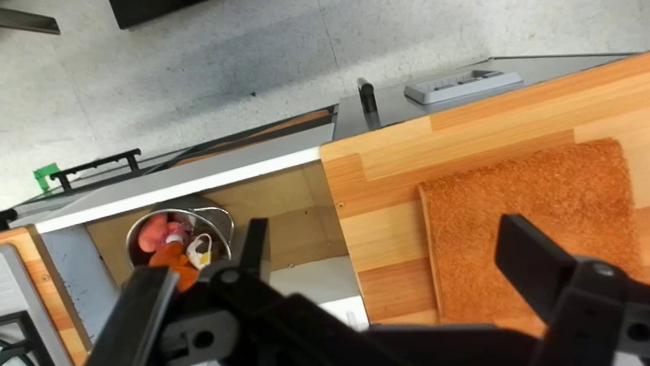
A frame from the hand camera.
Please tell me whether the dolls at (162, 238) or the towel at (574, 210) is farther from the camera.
It would be the dolls.
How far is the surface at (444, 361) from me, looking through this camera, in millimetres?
That's 83 millimetres.
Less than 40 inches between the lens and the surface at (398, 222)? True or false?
True.
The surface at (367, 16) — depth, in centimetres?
Around 90.0 centimetres.
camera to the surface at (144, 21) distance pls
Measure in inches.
It's 35.8 inches away.
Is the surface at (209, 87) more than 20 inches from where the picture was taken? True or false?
True.
